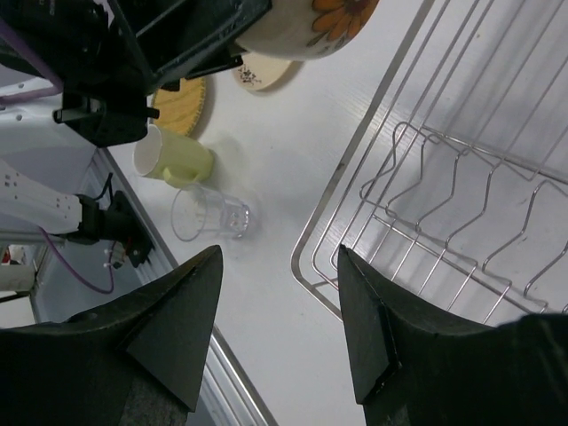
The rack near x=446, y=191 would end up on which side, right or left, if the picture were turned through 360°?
right
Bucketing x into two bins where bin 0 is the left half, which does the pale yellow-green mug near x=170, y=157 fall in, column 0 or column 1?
column 0
